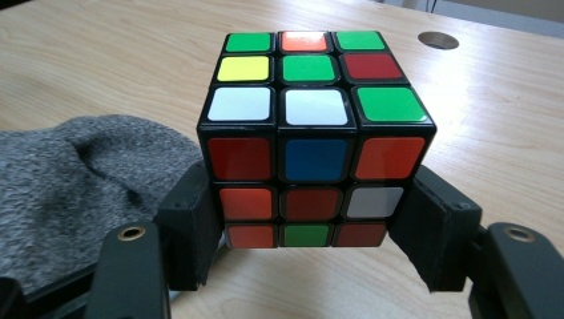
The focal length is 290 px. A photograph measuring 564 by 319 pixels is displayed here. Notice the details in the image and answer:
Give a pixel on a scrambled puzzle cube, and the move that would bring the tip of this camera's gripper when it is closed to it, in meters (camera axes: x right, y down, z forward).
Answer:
(313, 133), offset (-0.001, -0.012, -0.046)

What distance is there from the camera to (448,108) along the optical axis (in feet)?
0.905

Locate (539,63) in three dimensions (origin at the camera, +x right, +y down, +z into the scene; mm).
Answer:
(299, -112, 333)

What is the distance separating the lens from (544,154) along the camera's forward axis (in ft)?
0.779

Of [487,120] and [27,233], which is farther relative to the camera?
[487,120]

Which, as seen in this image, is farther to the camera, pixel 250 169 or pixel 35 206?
pixel 35 206

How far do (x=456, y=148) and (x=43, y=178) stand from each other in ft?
0.962

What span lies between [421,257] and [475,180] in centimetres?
18.1

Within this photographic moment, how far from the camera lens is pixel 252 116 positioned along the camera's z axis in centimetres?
6.8

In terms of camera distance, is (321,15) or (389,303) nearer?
(389,303)

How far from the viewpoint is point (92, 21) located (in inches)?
15.17

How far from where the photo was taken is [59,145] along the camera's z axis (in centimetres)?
17.4

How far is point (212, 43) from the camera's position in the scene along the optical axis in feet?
1.157

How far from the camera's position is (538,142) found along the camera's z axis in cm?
24.7

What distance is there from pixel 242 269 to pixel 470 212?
136mm

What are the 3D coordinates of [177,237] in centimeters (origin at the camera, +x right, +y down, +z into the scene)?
(-2.3, 1.8, 6.5)

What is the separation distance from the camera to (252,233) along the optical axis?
9.2cm

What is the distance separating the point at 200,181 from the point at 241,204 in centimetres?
1.4
